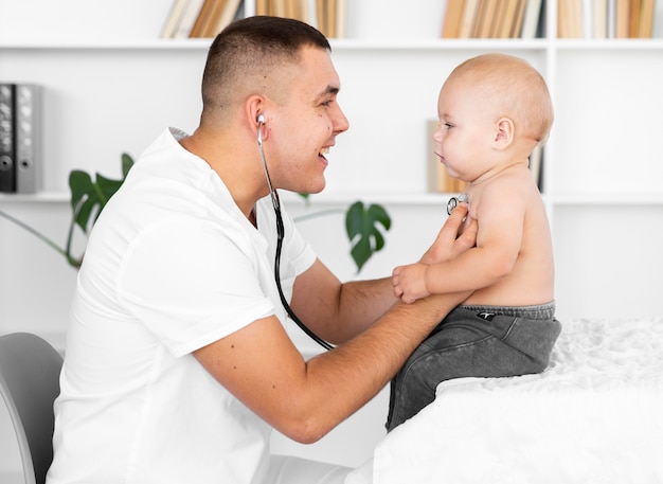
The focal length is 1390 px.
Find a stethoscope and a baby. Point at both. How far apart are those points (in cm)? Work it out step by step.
Stethoscope: pixel (280, 246), depth ≈ 187.6 cm
Baby: pixel (504, 235), depth ≈ 182.2 cm
Gap in the image plane ≈ 29.7 cm
Depth gap = 187.6 - 182.2 = 5.4 cm
Distance = √(gap in the image plane² + depth gap²) = √(29.7² + 5.4²) = 30.2 cm
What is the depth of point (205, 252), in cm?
166.3
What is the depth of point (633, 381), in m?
1.636
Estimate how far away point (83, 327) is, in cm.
175.5
